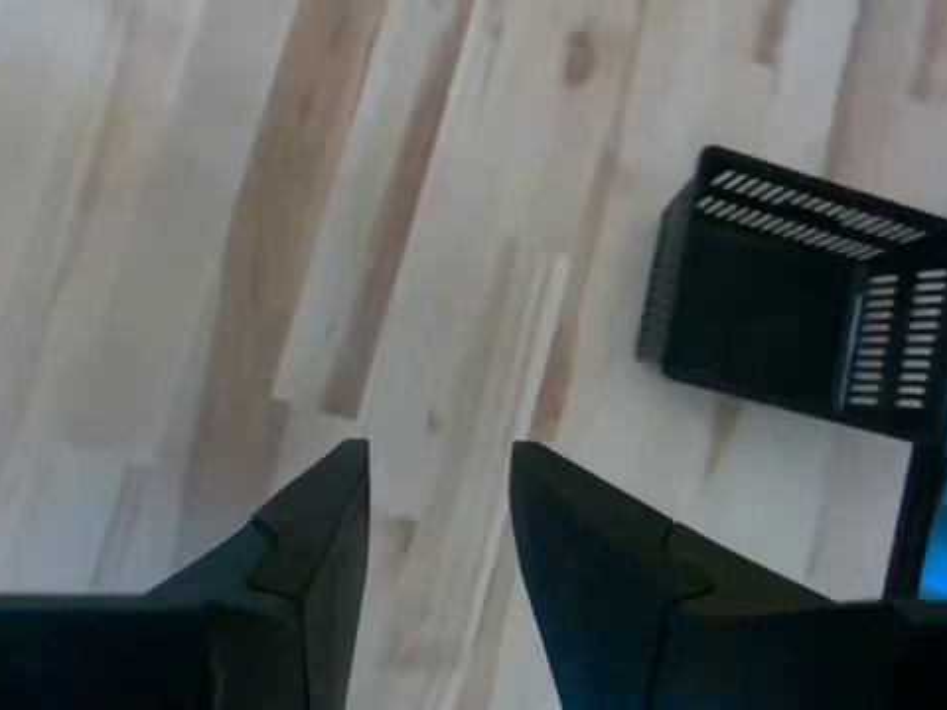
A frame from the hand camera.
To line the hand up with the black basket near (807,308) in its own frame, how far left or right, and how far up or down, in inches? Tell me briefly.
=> The gripper should go 8.9 in right and 1.6 in down.
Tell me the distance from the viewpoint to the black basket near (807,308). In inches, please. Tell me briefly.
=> It's 14.3 in away.
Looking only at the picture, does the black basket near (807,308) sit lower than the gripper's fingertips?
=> No.
